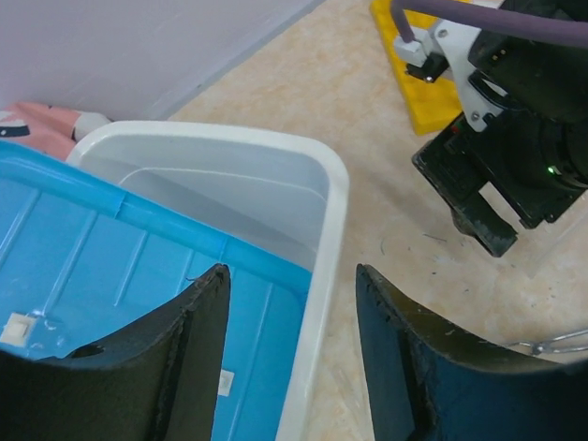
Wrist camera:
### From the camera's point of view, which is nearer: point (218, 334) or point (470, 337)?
Point (470, 337).

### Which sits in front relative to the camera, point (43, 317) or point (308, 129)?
Point (43, 317).

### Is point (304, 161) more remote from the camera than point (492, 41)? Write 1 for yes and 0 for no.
1

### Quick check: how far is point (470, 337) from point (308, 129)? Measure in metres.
0.454 metres.

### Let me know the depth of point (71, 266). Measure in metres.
0.293 metres.

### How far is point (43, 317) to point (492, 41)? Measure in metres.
0.316 metres.

